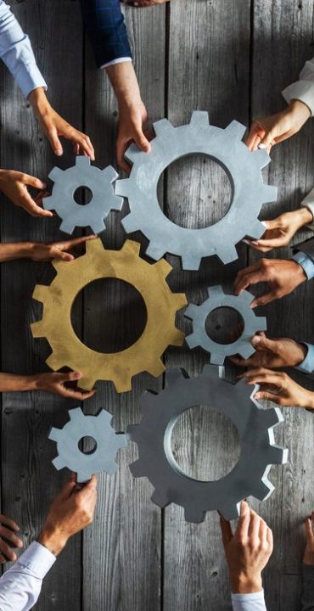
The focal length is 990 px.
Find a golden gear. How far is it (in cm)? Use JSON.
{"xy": [120, 271], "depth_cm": 238.9}
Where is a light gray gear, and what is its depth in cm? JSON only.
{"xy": [236, 172], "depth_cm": 234.3}
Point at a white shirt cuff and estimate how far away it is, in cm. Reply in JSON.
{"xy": [37, 559], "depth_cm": 238.9}
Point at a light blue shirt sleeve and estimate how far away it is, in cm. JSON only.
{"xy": [249, 602], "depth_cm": 237.9}
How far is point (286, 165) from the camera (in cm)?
247.5
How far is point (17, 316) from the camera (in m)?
2.51
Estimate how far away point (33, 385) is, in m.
2.44
